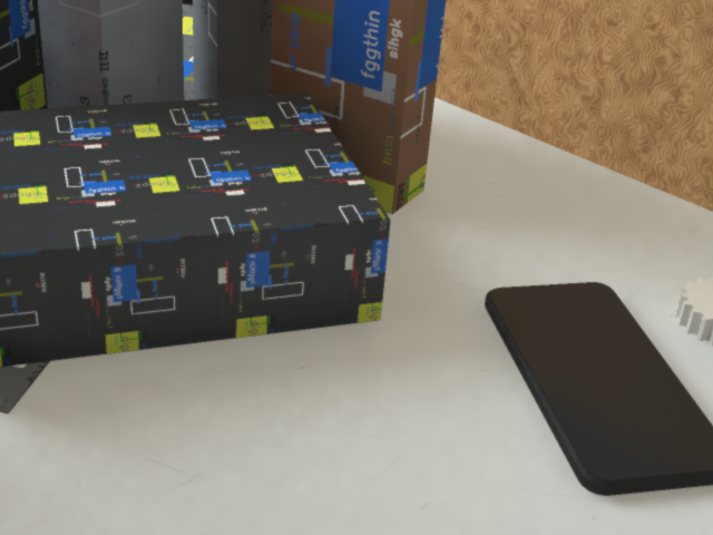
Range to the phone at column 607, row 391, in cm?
47.9

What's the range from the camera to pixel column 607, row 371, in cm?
49.2

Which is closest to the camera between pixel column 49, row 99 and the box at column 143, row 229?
box at column 143, row 229

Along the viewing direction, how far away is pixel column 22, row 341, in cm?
46.9

